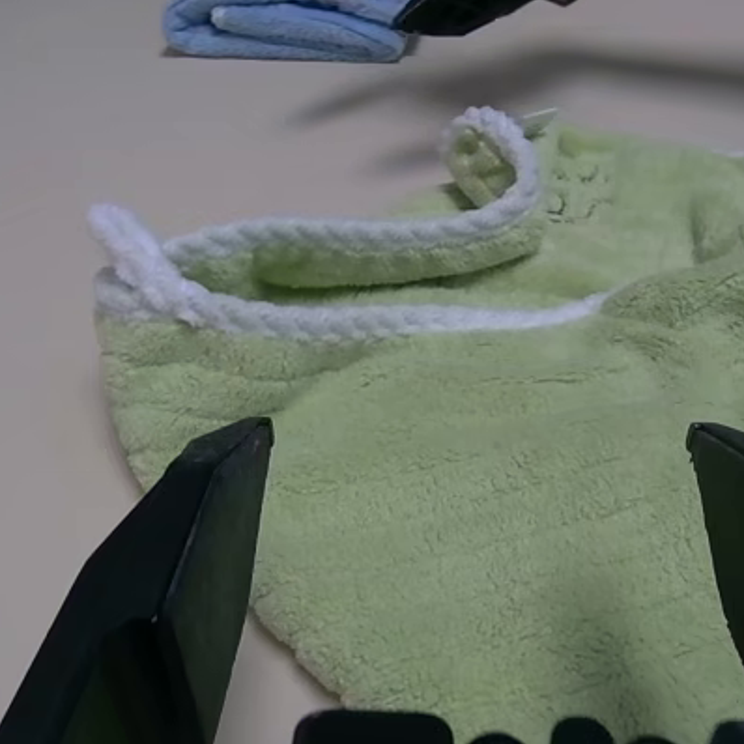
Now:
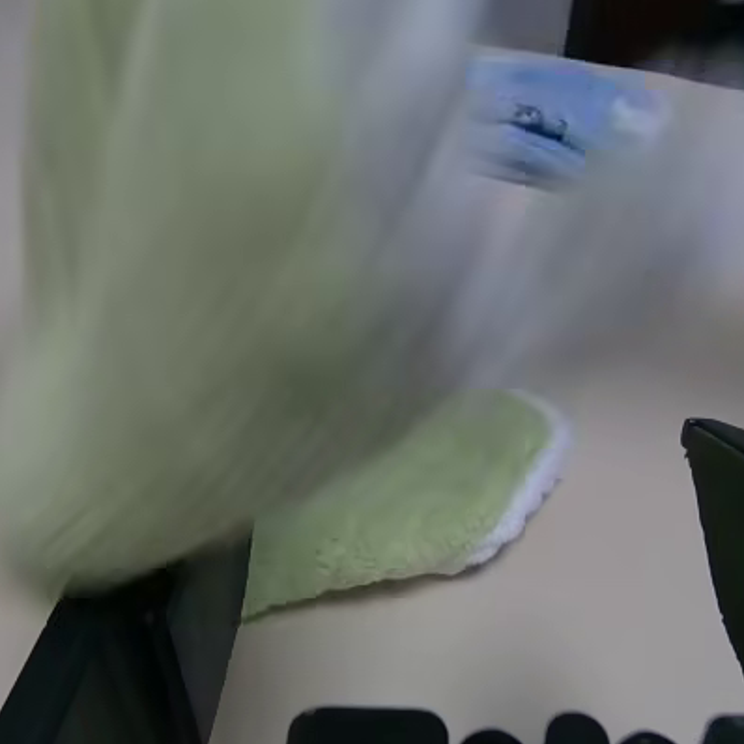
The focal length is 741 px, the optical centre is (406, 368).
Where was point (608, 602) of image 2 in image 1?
[447, 428]
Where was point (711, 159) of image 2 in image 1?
hidden
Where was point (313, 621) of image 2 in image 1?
hidden
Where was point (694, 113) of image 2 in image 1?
out of view
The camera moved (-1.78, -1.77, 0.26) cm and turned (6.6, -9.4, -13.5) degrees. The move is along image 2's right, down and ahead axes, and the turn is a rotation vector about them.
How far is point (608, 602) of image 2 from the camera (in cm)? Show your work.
Match in image 1: (447, 428)
Lens distortion: small
Corrected for the turn = (447, 428) rotated by (-6.6, 9.4, 13.5) degrees = (546, 540)
Shift in x = 546 - 608 = -62 px
Pixels from centre = 546 - 406 = 140 px
Depth = (focal length * move right - pixels from centre * move ahead) / shift = (741 * (-1.78) - 140 * 0.26) / (-62) = (-1318.98 - 36.4) / (-62) = -1355.38 / (-62) = 21.9 cm
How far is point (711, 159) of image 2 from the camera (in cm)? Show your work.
Match in image 1: hidden, so can't triangulate
Depth by eye ≈ 53.9 cm
